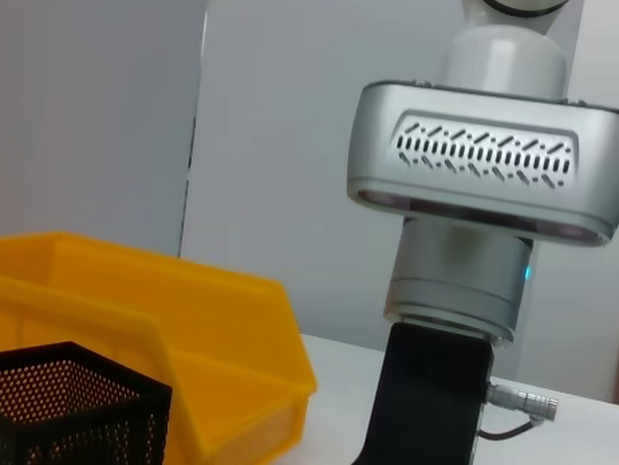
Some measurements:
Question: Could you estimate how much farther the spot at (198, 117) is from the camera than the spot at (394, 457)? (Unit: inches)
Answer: 23

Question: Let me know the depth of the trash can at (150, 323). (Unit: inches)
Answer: 15

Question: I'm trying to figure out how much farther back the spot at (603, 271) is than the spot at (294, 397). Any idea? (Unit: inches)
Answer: 77

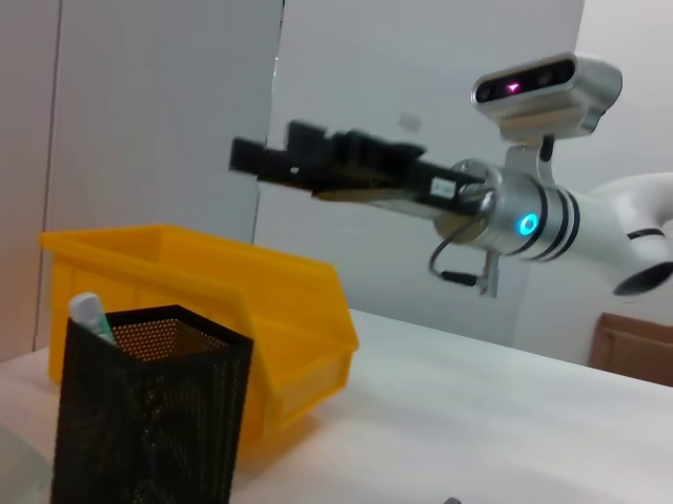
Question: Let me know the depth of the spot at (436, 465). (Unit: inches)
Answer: 19

